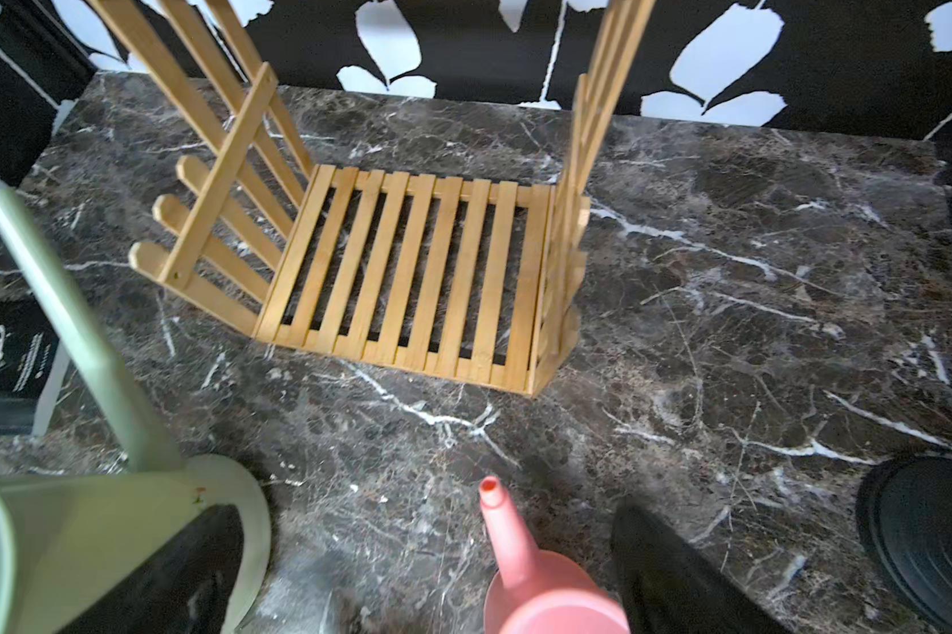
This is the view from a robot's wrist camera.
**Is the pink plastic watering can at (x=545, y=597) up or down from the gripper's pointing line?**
Go down.

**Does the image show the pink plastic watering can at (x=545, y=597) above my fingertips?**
No.

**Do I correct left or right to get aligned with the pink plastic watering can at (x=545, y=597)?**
Should be right.

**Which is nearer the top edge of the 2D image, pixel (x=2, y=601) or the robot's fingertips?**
The robot's fingertips are closer to the top edge than pixel (x=2, y=601).

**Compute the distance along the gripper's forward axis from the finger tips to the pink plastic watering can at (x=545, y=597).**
Close to 5.7 cm.

